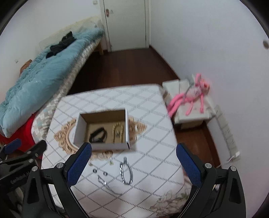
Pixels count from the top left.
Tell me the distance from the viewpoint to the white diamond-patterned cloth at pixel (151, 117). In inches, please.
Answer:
About 15.7in.
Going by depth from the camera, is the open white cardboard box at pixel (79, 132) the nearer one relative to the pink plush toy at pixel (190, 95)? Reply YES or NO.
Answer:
YES
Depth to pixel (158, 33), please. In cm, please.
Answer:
That's 129.9cm.
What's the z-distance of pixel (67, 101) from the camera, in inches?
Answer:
19.0in, roughly.
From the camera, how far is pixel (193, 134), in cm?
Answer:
Its depth is about 77.4cm.
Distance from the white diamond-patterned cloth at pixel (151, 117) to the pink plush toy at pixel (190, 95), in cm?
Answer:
About 52.5cm, straight-line.
